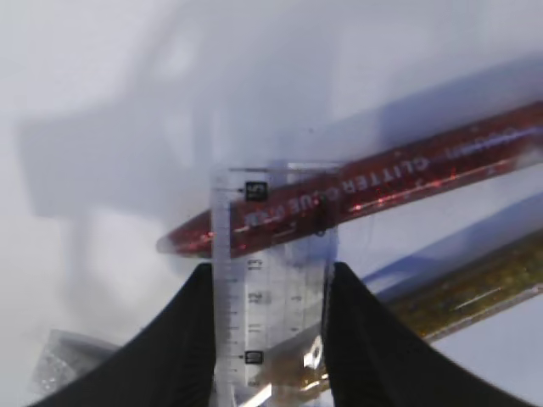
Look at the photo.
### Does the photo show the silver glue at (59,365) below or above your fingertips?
below

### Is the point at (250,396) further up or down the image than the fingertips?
down

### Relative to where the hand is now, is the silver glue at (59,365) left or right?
left

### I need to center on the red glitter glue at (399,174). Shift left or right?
right

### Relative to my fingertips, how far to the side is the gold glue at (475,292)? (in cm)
right 5.6cm

